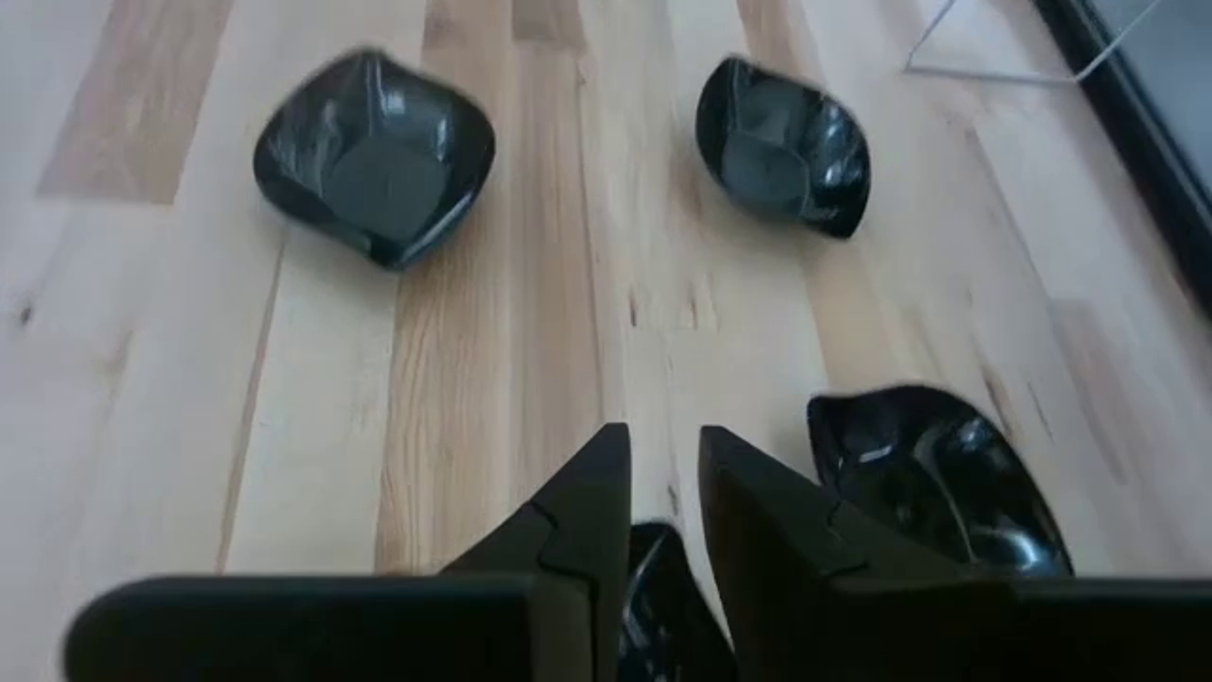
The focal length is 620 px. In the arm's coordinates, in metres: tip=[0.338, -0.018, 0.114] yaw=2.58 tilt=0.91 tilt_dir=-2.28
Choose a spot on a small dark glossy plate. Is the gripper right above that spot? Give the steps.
Small dark glossy plate: pixel (667, 580)
Going straight down, the gripper lands at: (572, 573)
Offset right in the image ≈ 0.027 m
Offset up in the image ≈ -0.005 m
Image right, in the arm's axes = (cos(yaw), sin(yaw)) = (cos(2.58), sin(2.58)) = (-0.846, 0.533)
Image up, in the arm's axes = (-sin(yaw), cos(yaw)) = (-0.533, -0.846)
Move = offset right · image right + offset up · image up = 0.027 · (-0.846, 0.533) + (-0.005) · (-0.533, -0.846) = (-0.020, 0.019) m
New position = tip + move = (0.338, -0.018) + (-0.020, 0.019) = (0.318, 0.001) m
Distance to move = √((-0.020)² + 0.019²) = 0.028 m
Lined up (within 0.02 m)? 0.028 ≥ 0.02, so no
